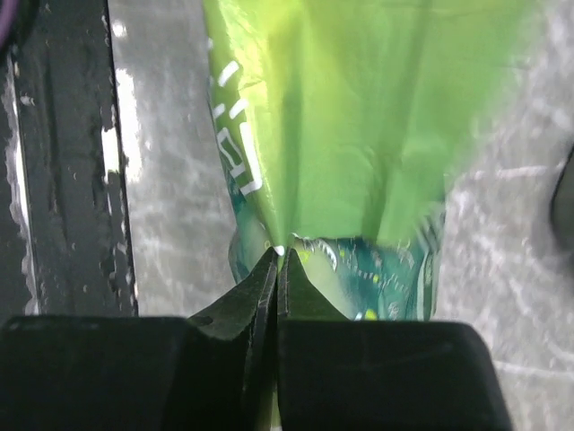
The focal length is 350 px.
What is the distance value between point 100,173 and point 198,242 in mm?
86

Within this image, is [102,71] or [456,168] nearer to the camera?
[102,71]

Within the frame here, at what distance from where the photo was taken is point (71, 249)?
25.0cm

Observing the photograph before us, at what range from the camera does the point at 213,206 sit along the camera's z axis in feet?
0.904

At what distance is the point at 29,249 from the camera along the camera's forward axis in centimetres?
24.0

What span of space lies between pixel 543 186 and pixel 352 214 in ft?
0.984

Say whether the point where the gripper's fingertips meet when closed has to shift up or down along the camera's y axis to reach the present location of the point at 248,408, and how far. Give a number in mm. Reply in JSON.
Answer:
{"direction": "down", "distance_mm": 19}

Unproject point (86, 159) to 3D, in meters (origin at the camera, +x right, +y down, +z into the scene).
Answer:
(-0.150, -0.039, 0.252)

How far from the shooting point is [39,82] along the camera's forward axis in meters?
0.243

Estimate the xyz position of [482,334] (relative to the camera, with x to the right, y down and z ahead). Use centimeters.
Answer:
(18.4, 11.7, 33.9)

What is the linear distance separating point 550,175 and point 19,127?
466 mm

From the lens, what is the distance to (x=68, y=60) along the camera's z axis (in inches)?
9.76

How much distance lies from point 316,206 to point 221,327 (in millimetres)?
90

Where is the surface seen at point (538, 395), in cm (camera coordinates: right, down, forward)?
(25.1, 18.6, 35.7)

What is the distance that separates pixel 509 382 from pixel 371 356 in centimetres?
41.0

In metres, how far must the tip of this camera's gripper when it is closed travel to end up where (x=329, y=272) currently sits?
0.025

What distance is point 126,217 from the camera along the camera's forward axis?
26.0cm

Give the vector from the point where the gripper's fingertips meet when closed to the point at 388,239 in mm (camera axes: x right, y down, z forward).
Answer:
(51, -6, 19)

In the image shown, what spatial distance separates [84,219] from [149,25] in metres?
0.152

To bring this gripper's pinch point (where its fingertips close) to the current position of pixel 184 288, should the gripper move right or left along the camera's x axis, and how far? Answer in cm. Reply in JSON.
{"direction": "left", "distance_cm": 7.9}

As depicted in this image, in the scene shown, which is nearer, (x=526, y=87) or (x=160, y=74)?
(x=160, y=74)

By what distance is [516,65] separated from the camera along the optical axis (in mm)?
344

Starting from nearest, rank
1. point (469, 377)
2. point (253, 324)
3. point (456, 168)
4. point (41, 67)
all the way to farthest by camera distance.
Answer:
1. point (469, 377)
2. point (253, 324)
3. point (41, 67)
4. point (456, 168)

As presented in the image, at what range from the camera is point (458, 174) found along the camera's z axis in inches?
12.94

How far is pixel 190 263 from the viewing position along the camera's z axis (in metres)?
0.272

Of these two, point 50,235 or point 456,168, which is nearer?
point 50,235

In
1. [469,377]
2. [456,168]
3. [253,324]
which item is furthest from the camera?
[456,168]
